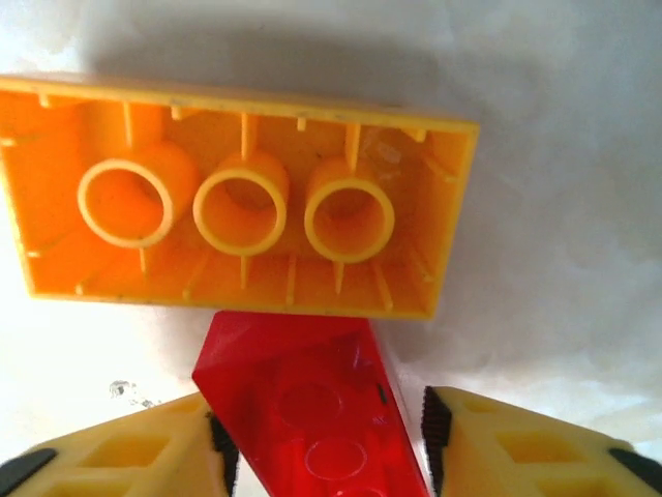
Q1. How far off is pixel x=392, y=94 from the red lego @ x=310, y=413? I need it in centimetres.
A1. About 6 cm

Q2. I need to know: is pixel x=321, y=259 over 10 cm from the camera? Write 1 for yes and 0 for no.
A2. 0

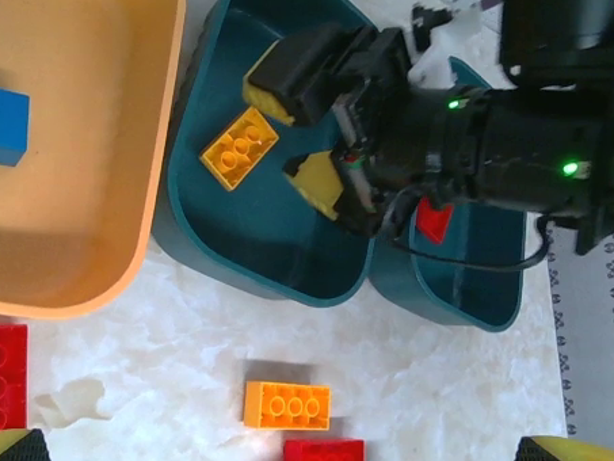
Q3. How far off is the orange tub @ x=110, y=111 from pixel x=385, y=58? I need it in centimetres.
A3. About 18 cm

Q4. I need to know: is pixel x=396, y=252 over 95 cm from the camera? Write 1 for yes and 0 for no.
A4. 0

